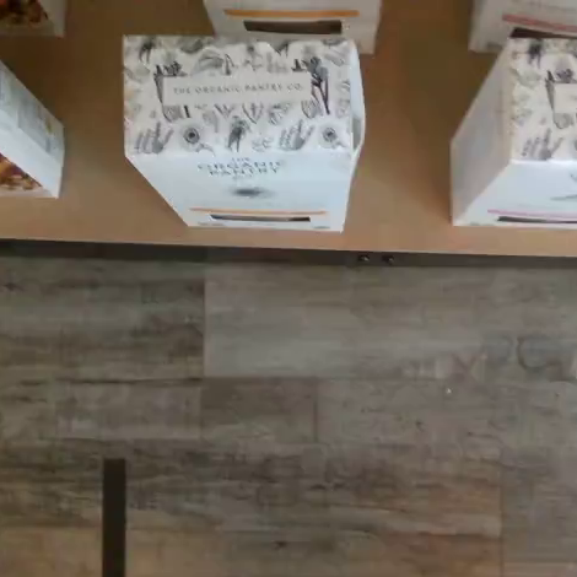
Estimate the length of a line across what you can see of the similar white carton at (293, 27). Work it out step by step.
True size ≈ 11.8 cm
Endpoints: (214, 27), (377, 27)
Size in pixels = 377 − 214 = 163 px
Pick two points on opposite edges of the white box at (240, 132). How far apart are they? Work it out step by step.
True size ≈ 12.3 cm
Endpoints: (125, 131), (362, 135)
Size in pixels = √((362 − 125)² + (135 − 131)²) = 237 px
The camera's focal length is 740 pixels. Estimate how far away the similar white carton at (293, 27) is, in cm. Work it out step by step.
Distance = focal length × true size / size in pixels = 740 × 11.8 / 163 = 53.6 cm
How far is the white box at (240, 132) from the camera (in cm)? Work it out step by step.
Distance = focal length × true size / size in pixels = 740 × 12.3 / 237 = 38.4 cm
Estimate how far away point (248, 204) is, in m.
0.48
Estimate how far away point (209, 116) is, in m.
0.38
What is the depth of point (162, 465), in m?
0.62
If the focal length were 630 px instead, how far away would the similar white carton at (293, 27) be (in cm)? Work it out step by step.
Distance = focal length × true size / size in pixels = 630 × 11.8 / 163 = 45.6 cm
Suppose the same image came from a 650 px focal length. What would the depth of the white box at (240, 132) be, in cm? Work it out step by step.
Distance = focal length × true size / size in pixels = 650 × 12.3 / 237 = 33.7 cm
